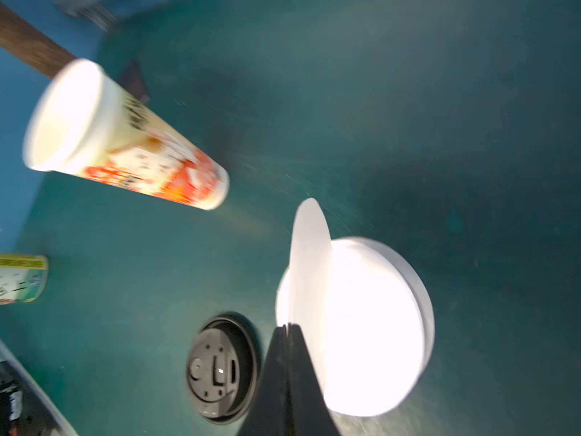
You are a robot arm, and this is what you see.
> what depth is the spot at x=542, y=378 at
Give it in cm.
About 17.6 centimeters.
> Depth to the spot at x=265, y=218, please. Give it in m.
The depth is 0.289 meters.
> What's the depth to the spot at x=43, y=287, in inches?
Depth: 17.0 inches.
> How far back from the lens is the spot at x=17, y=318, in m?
The spot at x=17, y=318 sits about 0.441 meters away.
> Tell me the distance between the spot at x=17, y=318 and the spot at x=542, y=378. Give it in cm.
72.9 centimeters or so.
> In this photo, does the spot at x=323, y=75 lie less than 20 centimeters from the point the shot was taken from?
Nope.
